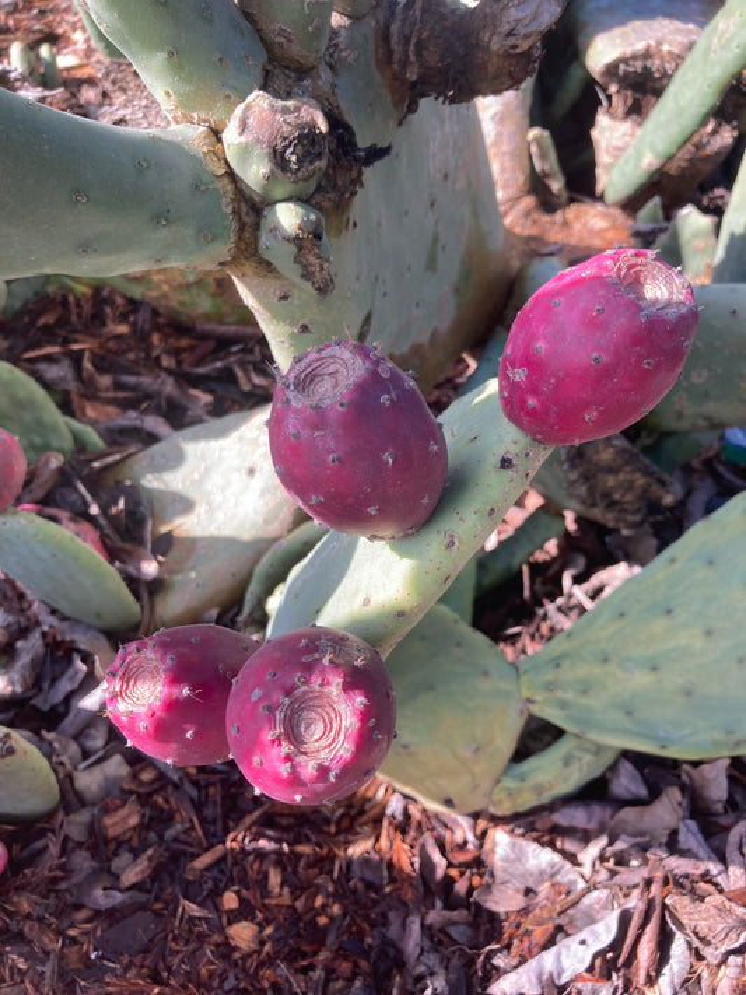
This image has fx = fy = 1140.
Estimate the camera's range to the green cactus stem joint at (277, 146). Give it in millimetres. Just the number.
429
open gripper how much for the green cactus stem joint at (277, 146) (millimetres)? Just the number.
44
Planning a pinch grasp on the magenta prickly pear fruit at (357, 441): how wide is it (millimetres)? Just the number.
52
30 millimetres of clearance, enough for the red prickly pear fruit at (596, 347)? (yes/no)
no
